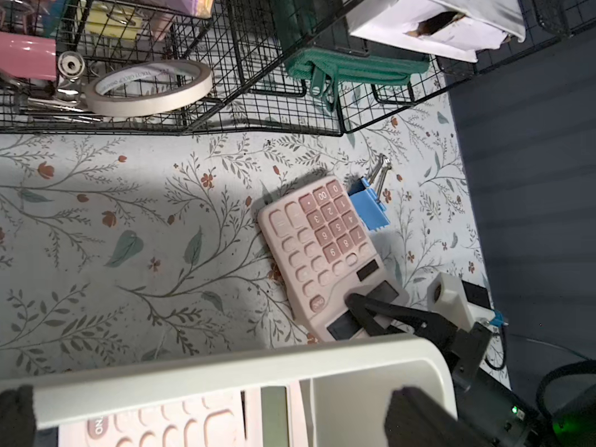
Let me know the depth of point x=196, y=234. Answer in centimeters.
Approx. 31.1 centimeters
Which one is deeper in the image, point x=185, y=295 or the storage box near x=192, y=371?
Point x=185, y=295
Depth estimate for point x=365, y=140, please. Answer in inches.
Approx. 19.5 inches
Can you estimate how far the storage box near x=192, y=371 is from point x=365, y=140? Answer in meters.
Approx. 0.401 meters
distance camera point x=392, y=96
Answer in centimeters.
Approx. 54.9 centimeters
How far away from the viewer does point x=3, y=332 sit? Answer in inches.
Approx. 8.0 inches
